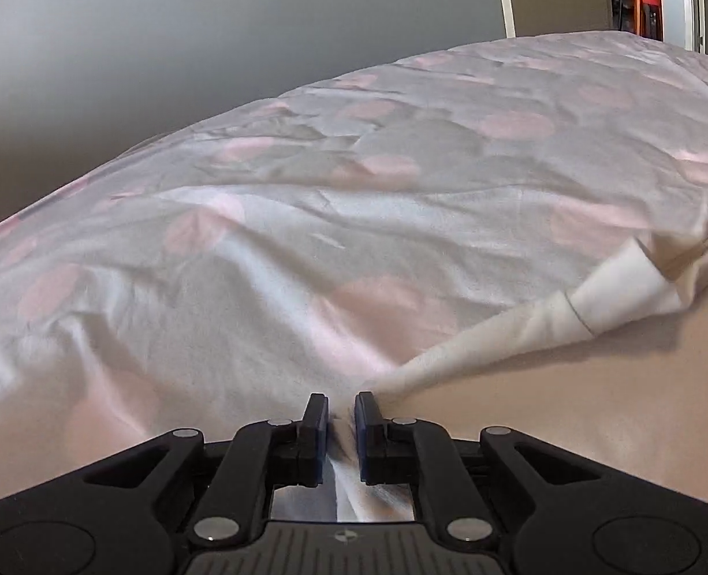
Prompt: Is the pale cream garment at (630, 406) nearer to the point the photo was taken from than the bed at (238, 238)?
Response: yes

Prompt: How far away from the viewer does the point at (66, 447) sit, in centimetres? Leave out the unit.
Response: 17.3

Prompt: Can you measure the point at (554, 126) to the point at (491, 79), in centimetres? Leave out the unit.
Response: 19.6

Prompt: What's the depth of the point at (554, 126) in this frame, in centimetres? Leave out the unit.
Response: 35.4

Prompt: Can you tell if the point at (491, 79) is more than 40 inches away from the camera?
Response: no

